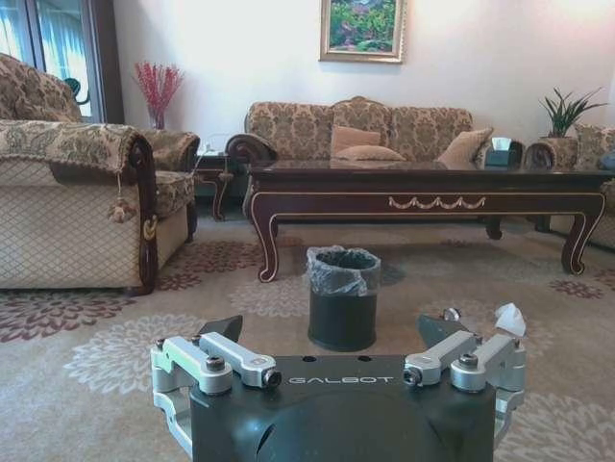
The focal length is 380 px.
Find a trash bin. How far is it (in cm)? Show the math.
Pixel: (344, 274)
Edge pixels: (310, 298), (376, 298)
Size in the image = 376 - 310 = 66 px
Physical size ≈ 20.3 cm
Depth = focal length · physical size / size in the image = 380 · 20.3 / 66 = 116.9 cm
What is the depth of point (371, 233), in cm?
269.8
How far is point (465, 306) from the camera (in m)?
1.506
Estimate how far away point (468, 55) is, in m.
3.652
